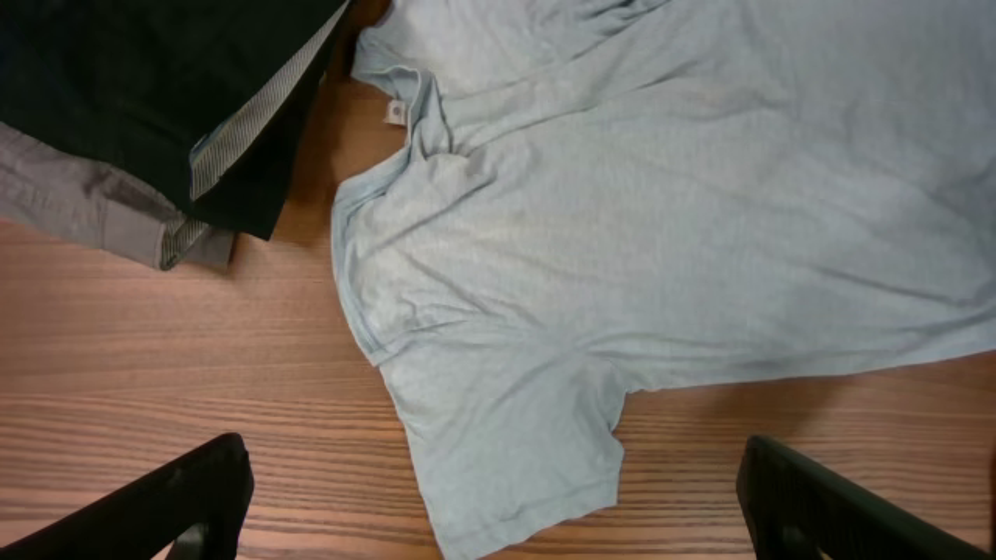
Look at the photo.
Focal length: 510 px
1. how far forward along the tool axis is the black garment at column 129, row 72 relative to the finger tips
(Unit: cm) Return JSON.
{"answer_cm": 23.0}
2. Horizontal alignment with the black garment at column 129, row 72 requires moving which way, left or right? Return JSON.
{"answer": "left"}
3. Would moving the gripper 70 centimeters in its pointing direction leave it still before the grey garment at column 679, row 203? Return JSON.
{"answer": false}
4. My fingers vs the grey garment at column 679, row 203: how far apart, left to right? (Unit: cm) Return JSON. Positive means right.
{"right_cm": 15.7}
